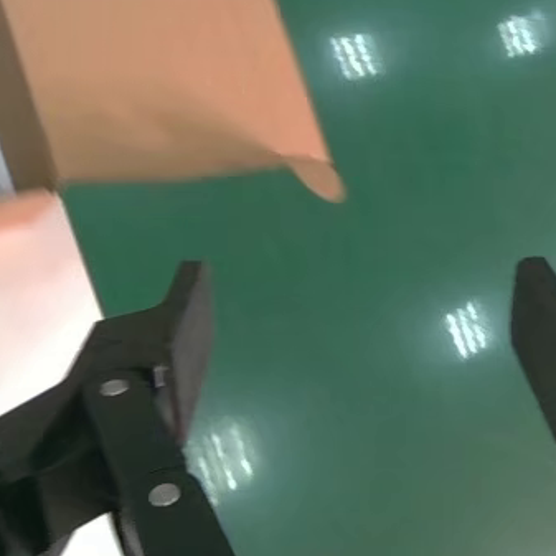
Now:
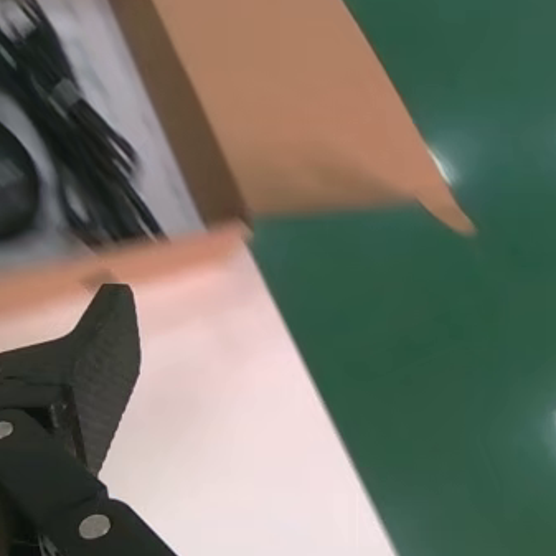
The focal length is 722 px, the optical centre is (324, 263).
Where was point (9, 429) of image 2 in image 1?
on the gripper
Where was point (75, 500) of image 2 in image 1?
on the gripper
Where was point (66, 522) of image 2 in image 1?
on the gripper
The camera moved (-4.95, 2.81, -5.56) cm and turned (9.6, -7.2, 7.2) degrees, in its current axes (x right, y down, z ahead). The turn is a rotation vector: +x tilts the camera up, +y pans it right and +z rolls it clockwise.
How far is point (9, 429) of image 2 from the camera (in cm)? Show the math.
In image 1: it moves with the camera, so can't triangulate
Estimated depth ≈ 9.8 cm
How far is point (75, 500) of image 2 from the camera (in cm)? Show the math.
In image 1: it moves with the camera, so can't triangulate
Estimated depth ≈ 8.5 cm
